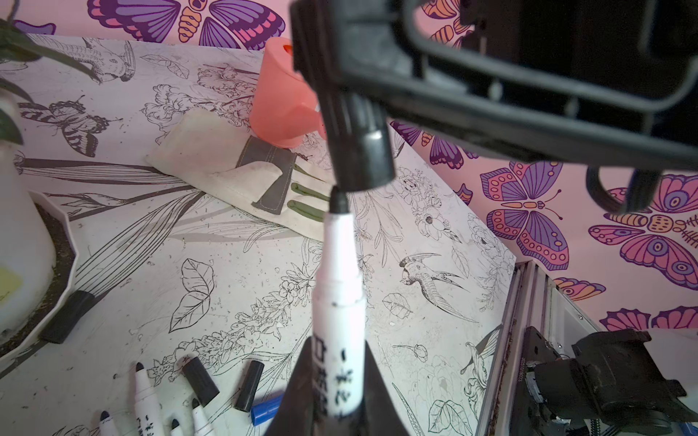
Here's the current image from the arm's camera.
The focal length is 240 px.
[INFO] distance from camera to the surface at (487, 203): 60.7 cm
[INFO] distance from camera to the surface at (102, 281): 21.2 cm
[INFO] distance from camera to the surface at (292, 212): 33.4 cm
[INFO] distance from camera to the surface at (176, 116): 34.6 cm
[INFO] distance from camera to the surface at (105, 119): 29.4 cm
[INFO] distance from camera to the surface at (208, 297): 24.2 cm
